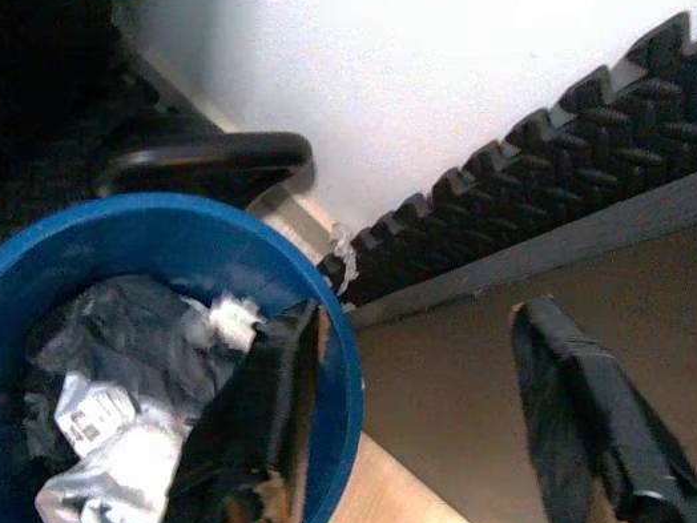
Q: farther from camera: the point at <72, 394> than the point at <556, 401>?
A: Yes.
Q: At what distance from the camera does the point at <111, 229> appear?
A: 17.3 inches.
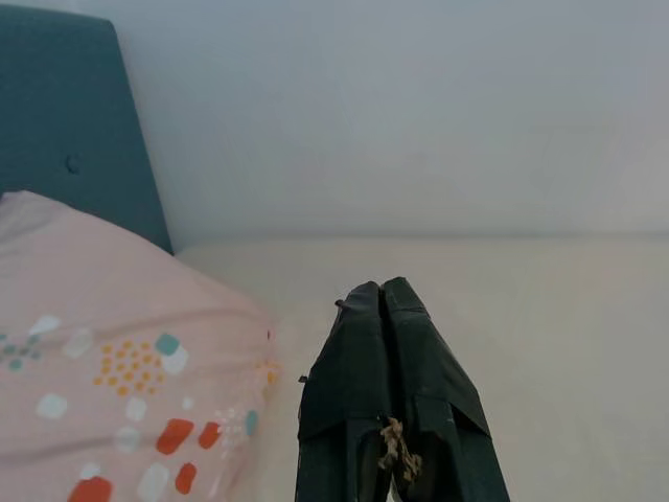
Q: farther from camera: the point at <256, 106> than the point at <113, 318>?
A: Yes.
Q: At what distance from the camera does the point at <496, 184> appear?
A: 32.2 inches.
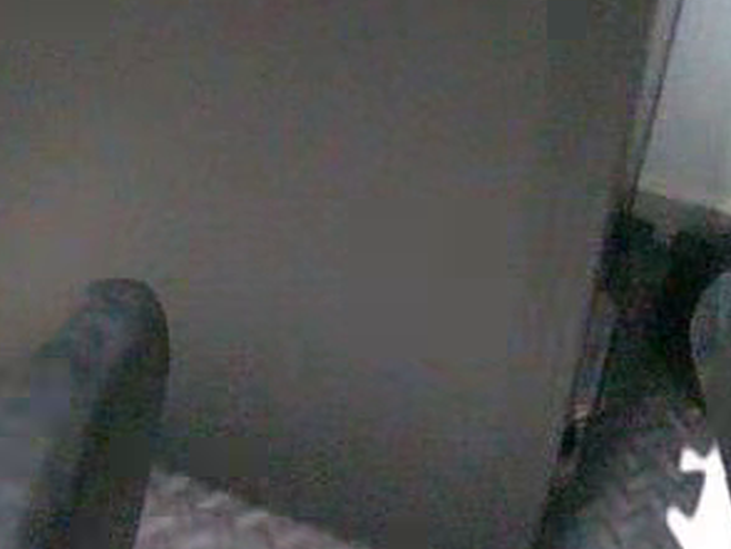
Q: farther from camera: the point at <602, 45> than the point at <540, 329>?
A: No.
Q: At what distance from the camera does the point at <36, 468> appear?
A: 3.0 inches.
